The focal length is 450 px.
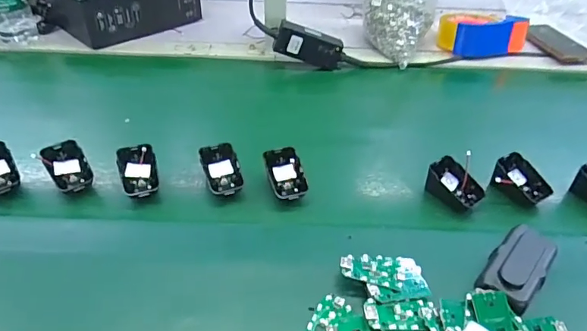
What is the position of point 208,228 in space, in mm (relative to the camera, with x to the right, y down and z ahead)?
(-95, 71, 500)

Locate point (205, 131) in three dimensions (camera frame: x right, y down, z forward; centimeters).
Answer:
(-14.1, -5.4, 71.9)

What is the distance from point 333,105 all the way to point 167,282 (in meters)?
0.481

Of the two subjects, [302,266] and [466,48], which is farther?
[466,48]

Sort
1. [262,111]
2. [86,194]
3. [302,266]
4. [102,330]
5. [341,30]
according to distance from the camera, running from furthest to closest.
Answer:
[341,30] → [262,111] → [86,194] → [302,266] → [102,330]

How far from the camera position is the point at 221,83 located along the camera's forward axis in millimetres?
798

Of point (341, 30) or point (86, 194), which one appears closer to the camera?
point (86, 194)

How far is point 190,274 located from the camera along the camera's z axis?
44.8 centimetres

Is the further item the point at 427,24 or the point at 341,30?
the point at 341,30

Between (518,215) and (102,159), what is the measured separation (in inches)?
21.22

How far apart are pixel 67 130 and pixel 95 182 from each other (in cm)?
15.4

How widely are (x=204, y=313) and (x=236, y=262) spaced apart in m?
0.063

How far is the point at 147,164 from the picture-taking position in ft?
1.821

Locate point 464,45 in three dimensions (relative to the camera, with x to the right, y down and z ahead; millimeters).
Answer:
(326, -228, 854)

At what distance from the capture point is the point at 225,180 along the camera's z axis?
55.1 cm

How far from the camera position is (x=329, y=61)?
0.785 m

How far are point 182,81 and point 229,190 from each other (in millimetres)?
319

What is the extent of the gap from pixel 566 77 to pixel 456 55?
224 mm

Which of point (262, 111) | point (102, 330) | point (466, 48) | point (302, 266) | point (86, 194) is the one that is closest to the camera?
point (102, 330)

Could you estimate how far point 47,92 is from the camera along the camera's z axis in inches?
28.95

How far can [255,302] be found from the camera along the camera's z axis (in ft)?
1.430

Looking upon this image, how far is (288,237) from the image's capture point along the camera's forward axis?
0.490 metres

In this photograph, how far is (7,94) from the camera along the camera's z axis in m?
0.716
